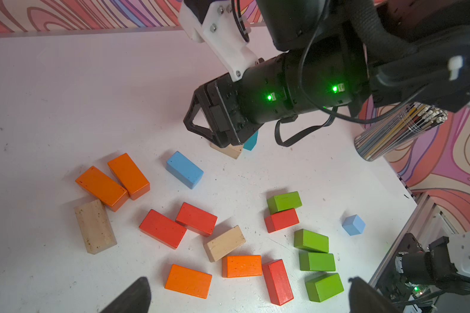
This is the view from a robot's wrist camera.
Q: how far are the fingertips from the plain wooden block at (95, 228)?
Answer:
26 cm
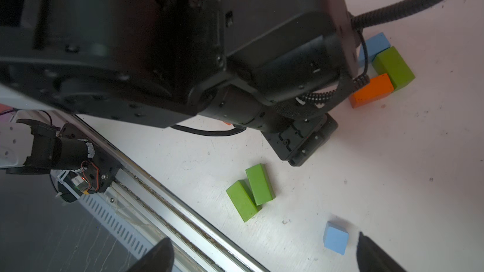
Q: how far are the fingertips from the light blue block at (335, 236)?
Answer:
25 cm
